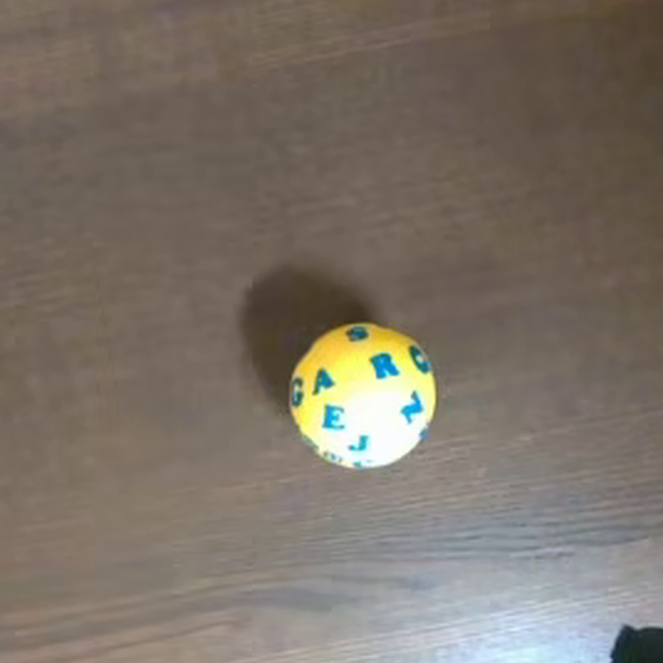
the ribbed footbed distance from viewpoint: Not in frame.
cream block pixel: Not in view.
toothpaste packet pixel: Not in the image.
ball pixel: [364, 394]
